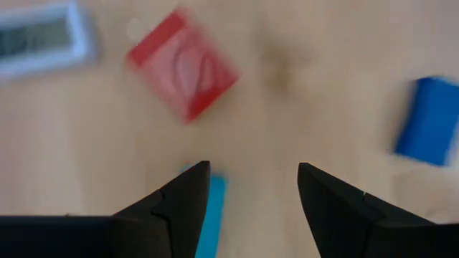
To get the tool pointing straight at the small white digital clock, which way do I go and by how much, in mm? Reply in plain English. Jog 128 millimeters to the left and 62 millimeters up.
To get the tool pointing straight at the red block seen at column 174, row 57, which way do I go and by how much, in mm? Reply in plain English. Jog 44 millimeters to the left and 50 millimeters up.
The blue block seen at column 427, row 133, left or right of the fingertips, and how much, in mm? Reply in plain English. It comes to 135 millimeters to the right.
